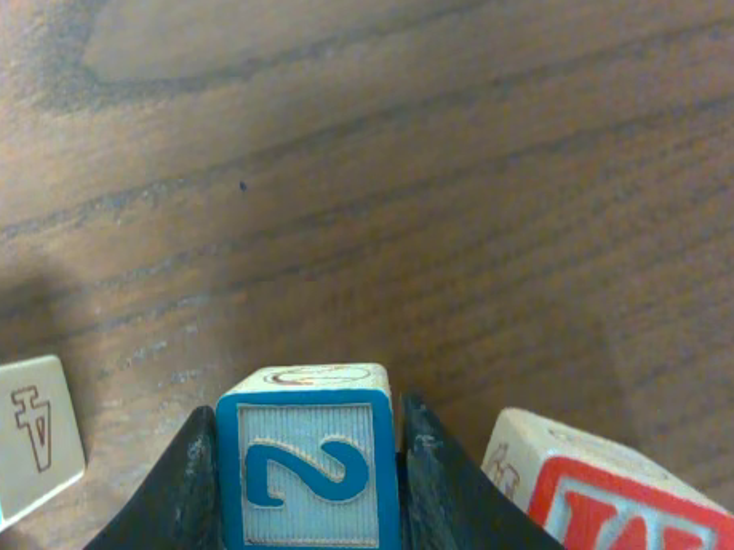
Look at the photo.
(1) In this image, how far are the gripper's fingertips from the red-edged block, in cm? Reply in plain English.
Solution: About 5.2 cm from the red-edged block.
